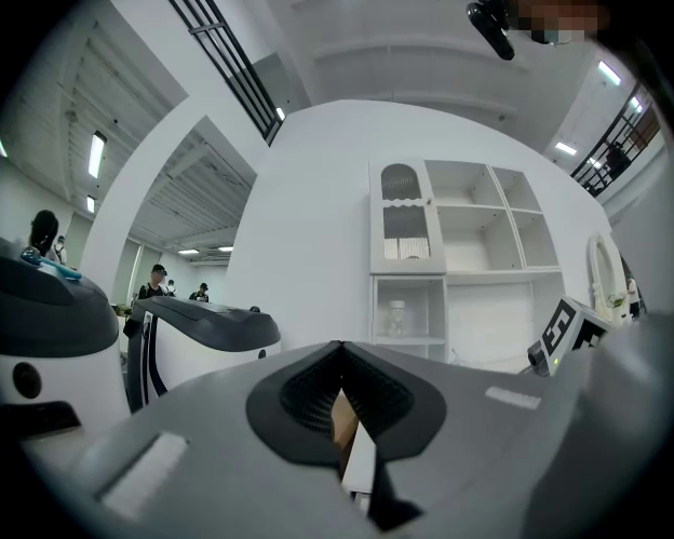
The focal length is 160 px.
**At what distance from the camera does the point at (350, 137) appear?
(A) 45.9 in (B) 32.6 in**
A

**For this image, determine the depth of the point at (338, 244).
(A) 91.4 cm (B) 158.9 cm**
A

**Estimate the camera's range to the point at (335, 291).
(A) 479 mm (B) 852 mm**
B

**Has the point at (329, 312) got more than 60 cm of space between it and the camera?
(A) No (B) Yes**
B

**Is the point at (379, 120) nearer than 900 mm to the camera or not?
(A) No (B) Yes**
A

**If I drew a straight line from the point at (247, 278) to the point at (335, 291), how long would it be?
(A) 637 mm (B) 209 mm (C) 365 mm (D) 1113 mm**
A

